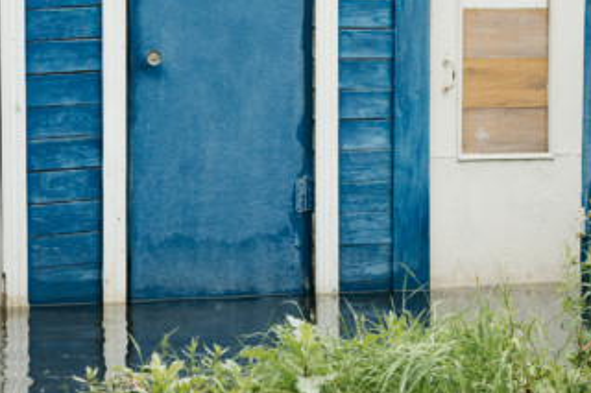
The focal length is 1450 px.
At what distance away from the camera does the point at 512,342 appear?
205 inches

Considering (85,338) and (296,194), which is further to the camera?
(296,194)

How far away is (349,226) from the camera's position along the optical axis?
26.3 feet

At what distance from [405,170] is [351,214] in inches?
15.4

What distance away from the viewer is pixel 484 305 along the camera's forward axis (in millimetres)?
5422

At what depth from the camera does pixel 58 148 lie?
737cm

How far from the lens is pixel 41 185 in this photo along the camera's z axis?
7350mm

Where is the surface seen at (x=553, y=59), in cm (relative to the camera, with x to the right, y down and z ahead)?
(145, -78, 837)

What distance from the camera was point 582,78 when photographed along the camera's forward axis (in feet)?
27.6

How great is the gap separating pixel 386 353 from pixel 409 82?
3.19m

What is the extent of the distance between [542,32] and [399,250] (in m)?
1.50

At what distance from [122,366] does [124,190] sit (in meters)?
1.89

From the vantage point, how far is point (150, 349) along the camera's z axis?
20.5ft

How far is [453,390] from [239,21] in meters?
3.25

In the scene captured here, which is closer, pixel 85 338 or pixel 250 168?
pixel 85 338

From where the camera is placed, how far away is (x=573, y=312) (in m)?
5.93

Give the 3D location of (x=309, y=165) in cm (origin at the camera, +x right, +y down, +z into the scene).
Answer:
(7, -17, 794)

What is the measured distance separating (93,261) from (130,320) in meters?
0.57

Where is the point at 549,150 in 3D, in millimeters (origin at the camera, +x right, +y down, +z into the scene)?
(1430, -265, 8421)

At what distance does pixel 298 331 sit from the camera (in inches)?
205

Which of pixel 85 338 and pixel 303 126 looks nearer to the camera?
pixel 85 338
